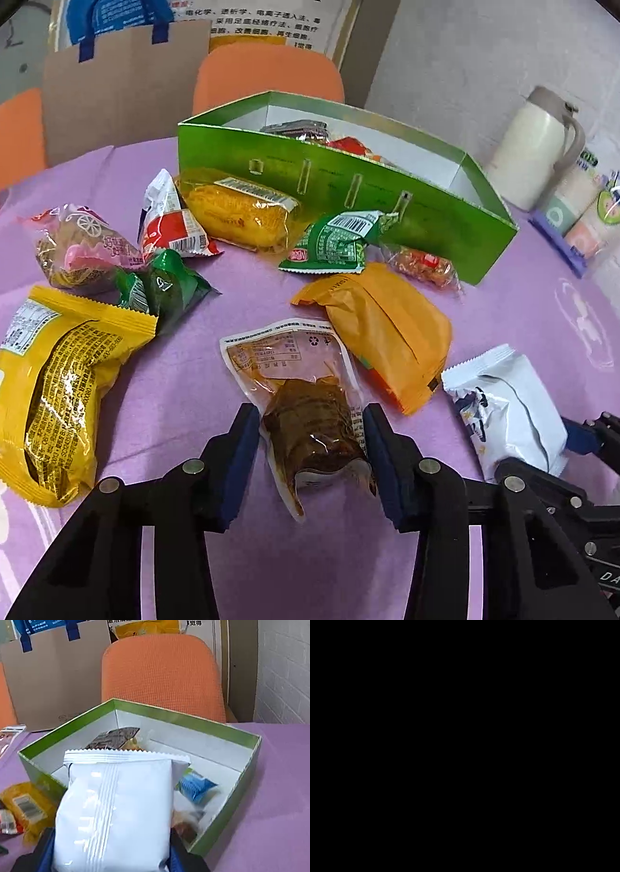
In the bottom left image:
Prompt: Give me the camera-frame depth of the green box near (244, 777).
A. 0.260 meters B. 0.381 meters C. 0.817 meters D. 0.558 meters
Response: A

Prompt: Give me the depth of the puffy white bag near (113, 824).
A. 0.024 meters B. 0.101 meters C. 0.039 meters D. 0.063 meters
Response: B

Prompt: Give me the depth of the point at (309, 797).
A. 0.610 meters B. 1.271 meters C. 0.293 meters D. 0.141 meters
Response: C

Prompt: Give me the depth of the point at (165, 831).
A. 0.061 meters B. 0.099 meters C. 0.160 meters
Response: B

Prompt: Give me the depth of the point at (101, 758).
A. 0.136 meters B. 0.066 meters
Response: A

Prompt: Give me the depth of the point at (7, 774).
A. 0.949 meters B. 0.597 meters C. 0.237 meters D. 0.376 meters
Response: D

